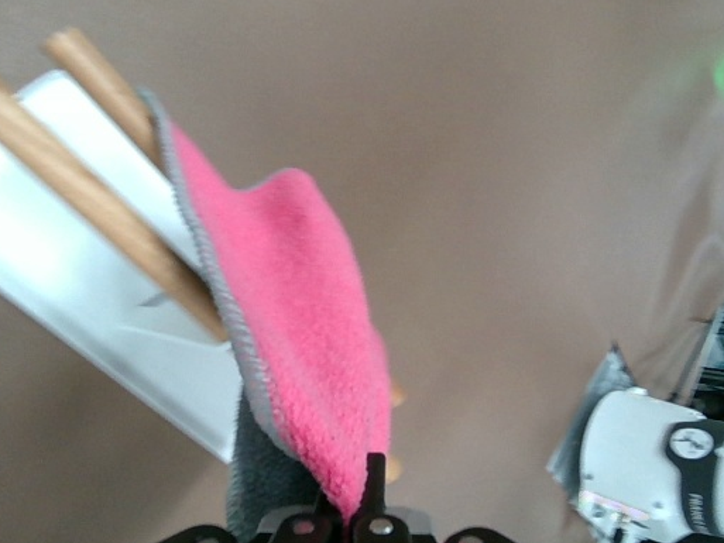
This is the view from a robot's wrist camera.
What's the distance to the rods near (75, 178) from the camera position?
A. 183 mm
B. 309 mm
A.
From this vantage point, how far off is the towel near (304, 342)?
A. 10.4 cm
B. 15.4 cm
B.
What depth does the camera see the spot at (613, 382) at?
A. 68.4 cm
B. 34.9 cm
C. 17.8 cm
A.
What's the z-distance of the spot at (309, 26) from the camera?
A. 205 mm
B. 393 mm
B.
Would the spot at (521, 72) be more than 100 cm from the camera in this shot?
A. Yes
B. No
B.
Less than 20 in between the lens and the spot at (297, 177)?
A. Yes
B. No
A.
